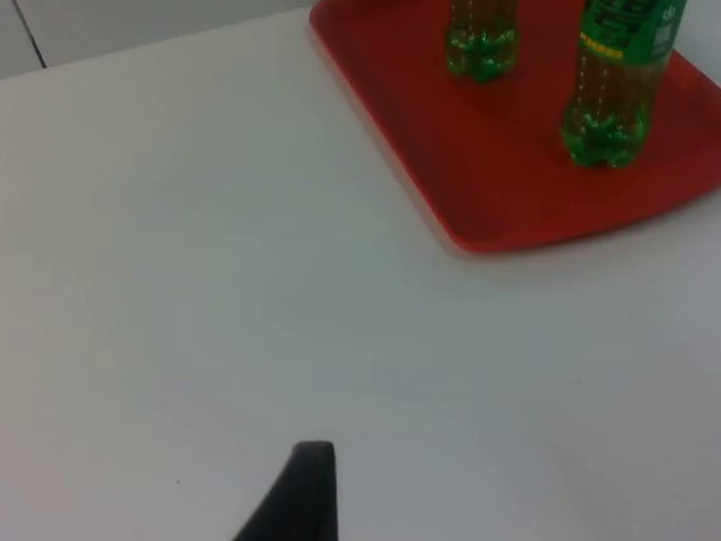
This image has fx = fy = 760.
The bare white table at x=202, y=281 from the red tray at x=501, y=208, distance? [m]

0.220 m

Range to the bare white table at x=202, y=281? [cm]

52.9 cm

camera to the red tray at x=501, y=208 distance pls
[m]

0.552 m

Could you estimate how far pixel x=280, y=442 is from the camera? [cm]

44.4 cm

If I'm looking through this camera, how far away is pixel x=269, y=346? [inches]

19.3 in

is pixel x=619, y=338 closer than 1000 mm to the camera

yes

